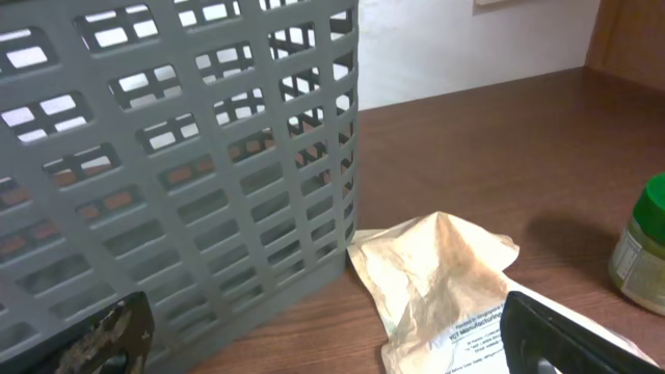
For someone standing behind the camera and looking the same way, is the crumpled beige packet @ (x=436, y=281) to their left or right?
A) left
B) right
B)
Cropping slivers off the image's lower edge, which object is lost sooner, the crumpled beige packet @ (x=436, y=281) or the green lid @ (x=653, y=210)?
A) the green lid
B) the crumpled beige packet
B)
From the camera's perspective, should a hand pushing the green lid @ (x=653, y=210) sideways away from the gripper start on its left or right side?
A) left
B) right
A)
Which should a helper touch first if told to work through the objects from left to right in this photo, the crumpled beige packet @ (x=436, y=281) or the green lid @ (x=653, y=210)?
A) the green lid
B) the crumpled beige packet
B)
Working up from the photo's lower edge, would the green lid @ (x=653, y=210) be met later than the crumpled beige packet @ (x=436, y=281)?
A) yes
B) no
A)
